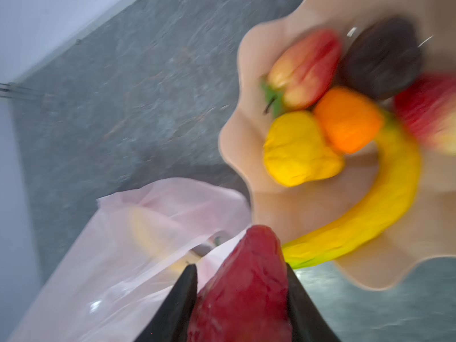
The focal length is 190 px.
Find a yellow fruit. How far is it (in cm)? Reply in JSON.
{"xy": [388, 201], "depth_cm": 16.2}
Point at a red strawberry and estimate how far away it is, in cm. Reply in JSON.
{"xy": [450, 108], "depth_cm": 13.8}
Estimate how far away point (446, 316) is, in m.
0.19
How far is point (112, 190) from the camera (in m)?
0.40
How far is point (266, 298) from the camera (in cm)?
7.3
